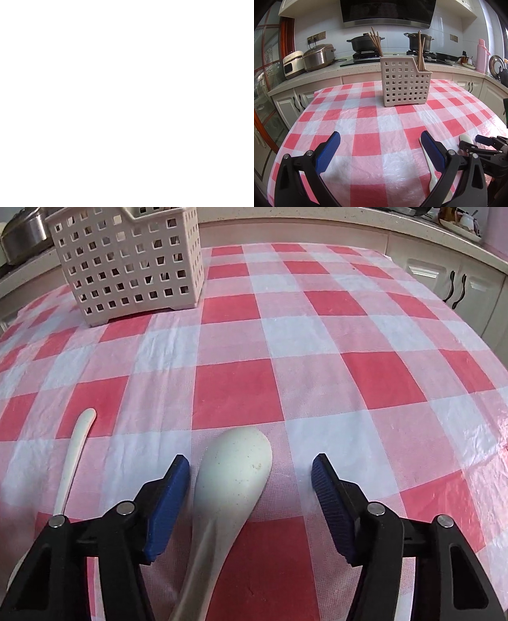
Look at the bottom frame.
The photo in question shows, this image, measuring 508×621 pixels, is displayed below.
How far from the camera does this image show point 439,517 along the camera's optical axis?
6.4 centimetres

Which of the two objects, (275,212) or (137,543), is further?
(275,212)

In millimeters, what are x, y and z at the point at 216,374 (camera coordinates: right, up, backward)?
(-27, 28, -176)

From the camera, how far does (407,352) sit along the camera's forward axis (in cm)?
18.7

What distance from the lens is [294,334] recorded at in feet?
0.668

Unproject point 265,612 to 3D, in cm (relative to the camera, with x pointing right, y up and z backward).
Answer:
(0.6, -9.1, -8.6)

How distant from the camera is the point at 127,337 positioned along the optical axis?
214mm

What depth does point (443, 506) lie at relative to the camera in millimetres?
108

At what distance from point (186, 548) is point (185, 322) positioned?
0.641 feet

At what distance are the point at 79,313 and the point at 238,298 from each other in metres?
0.237

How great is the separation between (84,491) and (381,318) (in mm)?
294

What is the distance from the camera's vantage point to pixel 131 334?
0.217m

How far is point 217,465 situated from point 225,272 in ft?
0.948

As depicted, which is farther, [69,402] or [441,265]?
[441,265]

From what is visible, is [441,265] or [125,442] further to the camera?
[441,265]

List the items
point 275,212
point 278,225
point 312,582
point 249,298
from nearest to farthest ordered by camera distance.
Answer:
point 312,582
point 249,298
point 275,212
point 278,225

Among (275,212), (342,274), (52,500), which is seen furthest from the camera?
(275,212)

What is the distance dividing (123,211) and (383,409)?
0.265 m

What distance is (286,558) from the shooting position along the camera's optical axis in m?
0.103

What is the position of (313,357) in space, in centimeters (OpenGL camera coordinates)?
(4.6, 4.4, -18.5)

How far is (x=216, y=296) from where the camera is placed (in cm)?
25.4

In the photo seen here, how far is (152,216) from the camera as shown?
0.150 metres

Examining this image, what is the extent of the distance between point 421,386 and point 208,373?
0.165m
